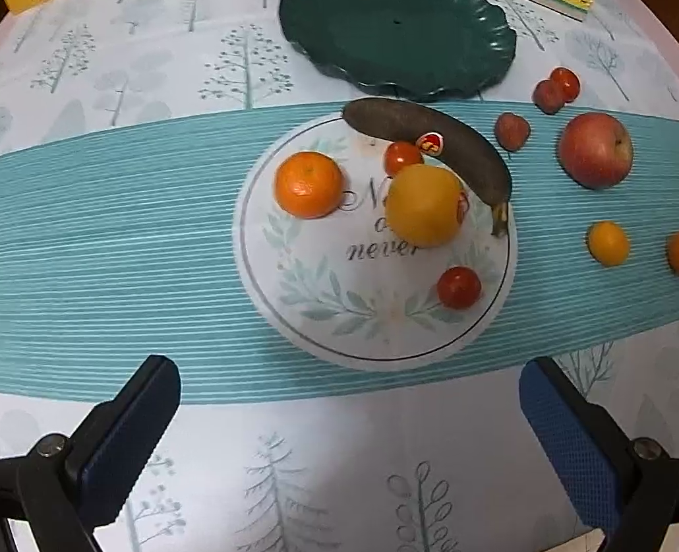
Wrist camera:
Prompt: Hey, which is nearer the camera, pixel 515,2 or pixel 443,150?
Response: pixel 443,150

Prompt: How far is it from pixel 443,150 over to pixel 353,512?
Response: 9.9in

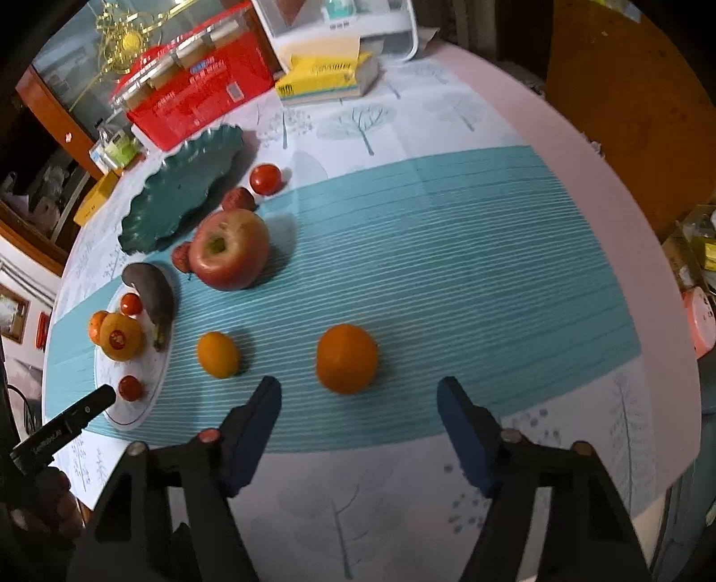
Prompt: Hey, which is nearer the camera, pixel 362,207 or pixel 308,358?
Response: pixel 308,358

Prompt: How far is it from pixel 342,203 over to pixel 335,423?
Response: 6.9in

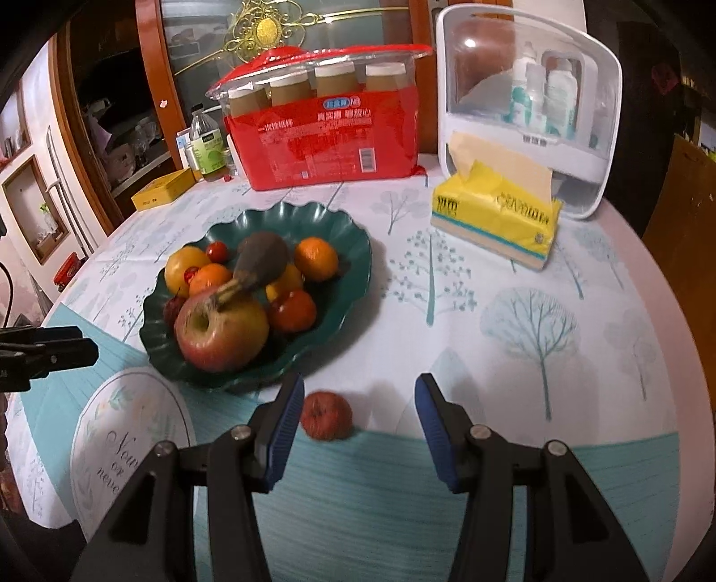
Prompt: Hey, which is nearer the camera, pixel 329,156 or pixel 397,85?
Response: pixel 397,85

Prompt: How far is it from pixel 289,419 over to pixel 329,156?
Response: 14.9in

